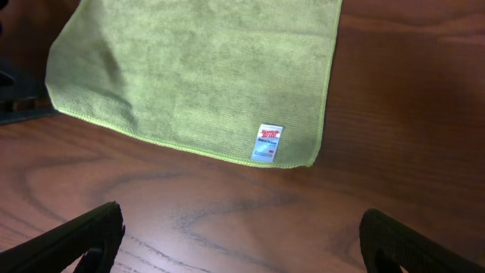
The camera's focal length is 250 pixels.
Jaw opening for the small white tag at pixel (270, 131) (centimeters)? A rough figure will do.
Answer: About 2 centimeters.
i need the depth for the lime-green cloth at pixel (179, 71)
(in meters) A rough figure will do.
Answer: About 0.26 meters.
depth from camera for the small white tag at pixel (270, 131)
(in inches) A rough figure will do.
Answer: About 9 inches.
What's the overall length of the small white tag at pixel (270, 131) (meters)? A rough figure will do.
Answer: About 0.04 meters.
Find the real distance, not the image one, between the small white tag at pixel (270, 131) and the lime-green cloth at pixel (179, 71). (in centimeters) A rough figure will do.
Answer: About 12 centimeters.
